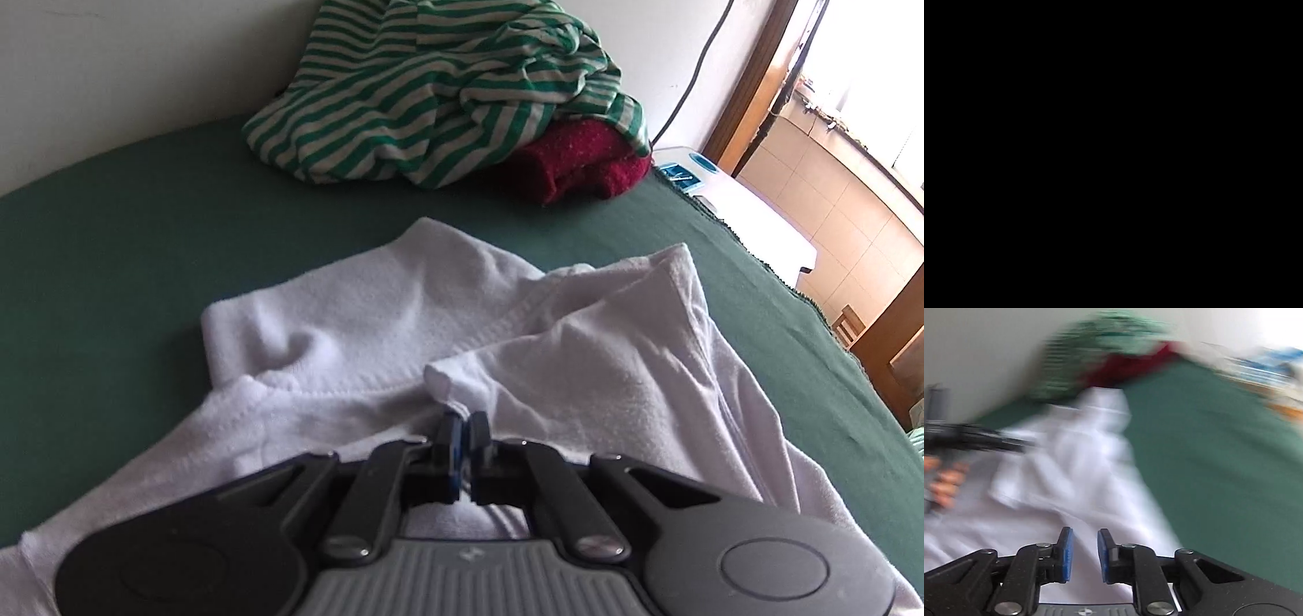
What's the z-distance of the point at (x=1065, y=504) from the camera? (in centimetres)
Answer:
around 27.9 centimetres
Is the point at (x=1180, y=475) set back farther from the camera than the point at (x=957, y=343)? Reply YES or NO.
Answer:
NO
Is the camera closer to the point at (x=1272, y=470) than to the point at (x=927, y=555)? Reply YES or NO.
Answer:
YES
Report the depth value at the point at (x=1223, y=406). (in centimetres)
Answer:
around 34.5 centimetres
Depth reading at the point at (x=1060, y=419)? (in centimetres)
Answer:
around 43.6 centimetres
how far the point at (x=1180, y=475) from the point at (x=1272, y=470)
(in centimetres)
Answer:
around 10.3 centimetres
